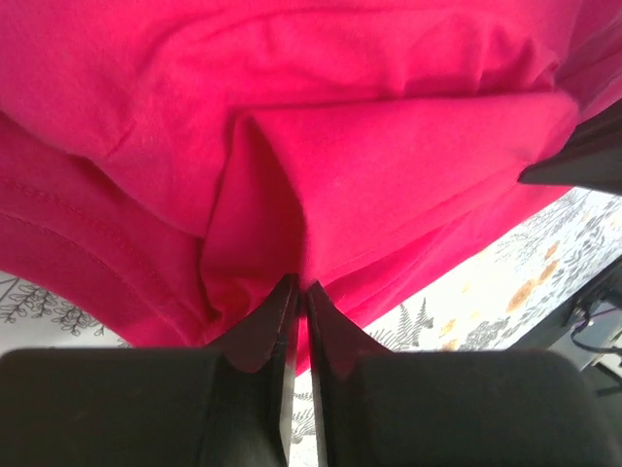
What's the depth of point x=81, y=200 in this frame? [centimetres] 11.2 cm
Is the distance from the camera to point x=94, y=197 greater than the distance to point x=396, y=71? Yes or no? no
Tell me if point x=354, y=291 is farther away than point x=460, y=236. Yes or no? no
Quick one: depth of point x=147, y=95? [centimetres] 9.7 cm
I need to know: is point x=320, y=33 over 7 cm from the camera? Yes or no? yes
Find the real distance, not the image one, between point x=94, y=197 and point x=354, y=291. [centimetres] 11.6 cm
